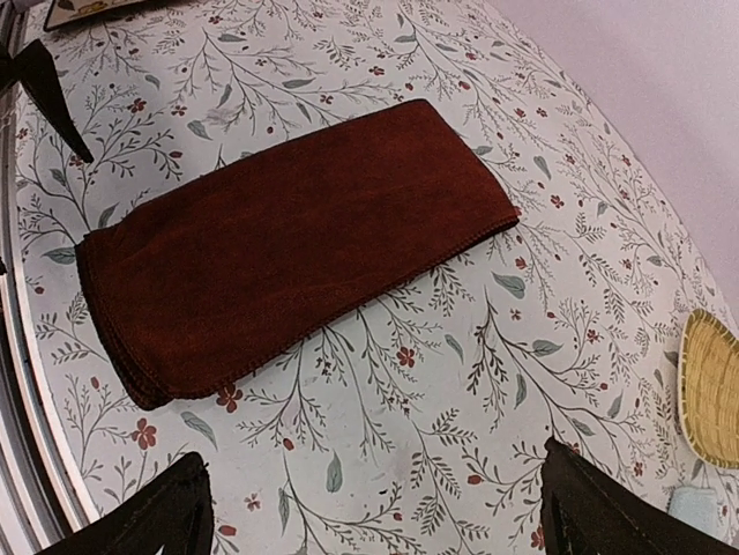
Query: checking depth order, point [355, 98] or point [649, 143] nearer the camera? Reply in plain English.
Result: Checking point [355, 98] against point [649, 143], the one with less depth is point [355, 98].
Query: Camera distance of point [368, 39]? Round it. Reply in plain English.
Result: Point [368, 39] sits 16 inches from the camera.
Query: Please tell me the depth of point [629, 146] as seen from the camera. Round it. Reply in plain English.
Result: The camera is separated from point [629, 146] by 18 inches.
Query: How far is point [467, 246] from me, looking through this camera? Round it. Reply in plain English.
Result: Point [467, 246] is at a depth of 12 inches.
Query: distance camera point [393, 448]
Round it. Reply in plain English.
Result: From where the picture was taken, point [393, 448] is about 10 inches away.
Query: Work out how far point [373, 290] is from the camera's viewpoint. Round it. Reply in plain English.
Result: Measured from the camera, point [373, 290] is 10 inches away.
Query: Point [393, 448] from point [649, 143], distance? Round it. Reply in plain English.
Result: The segment joining point [393, 448] and point [649, 143] has a length of 20 inches.
